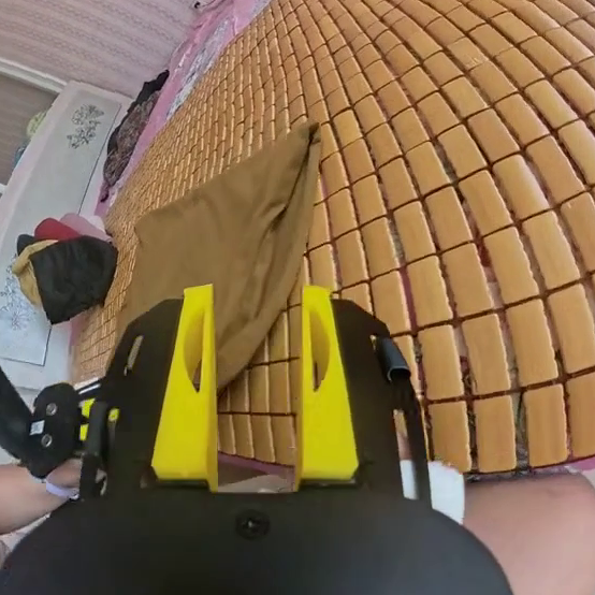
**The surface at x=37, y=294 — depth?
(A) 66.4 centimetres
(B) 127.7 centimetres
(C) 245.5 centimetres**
A

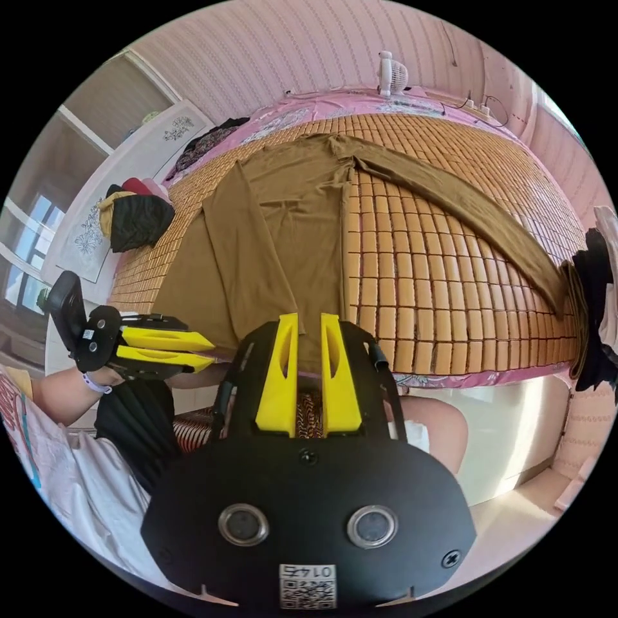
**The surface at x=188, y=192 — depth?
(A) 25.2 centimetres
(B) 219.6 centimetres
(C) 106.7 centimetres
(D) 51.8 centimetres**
D

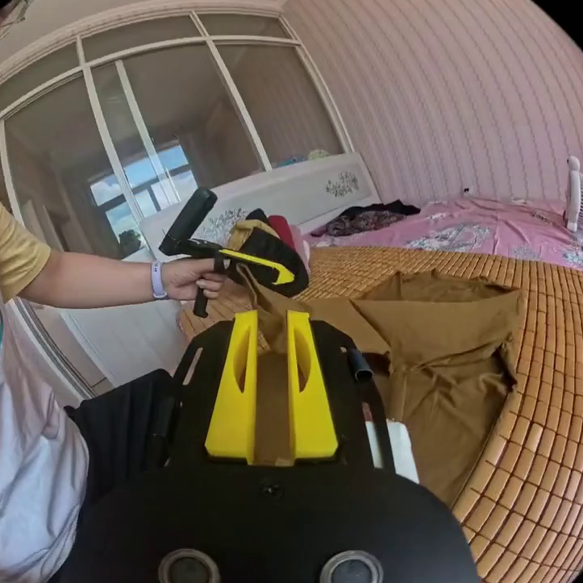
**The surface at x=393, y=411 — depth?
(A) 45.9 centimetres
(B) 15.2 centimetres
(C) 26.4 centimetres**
C

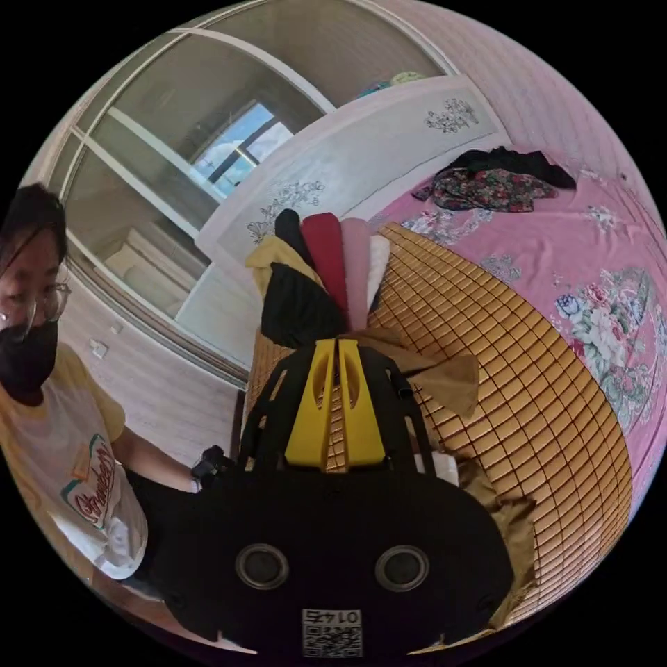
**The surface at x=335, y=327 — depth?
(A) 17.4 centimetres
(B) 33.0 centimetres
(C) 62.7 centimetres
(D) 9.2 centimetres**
B

